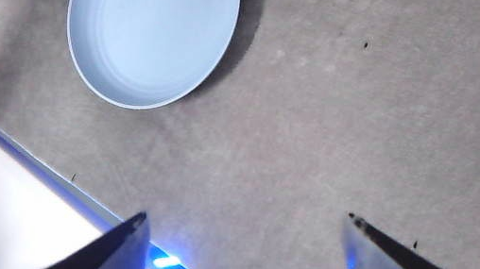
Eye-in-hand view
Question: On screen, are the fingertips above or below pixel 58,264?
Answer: Above.

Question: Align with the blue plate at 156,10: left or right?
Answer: Left.

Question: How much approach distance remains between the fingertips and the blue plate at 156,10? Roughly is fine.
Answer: 339 mm.

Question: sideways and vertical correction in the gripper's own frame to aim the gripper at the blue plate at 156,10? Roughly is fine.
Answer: 98 mm left; 39 mm up.

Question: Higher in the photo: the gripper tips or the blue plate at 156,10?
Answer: The blue plate at 156,10.

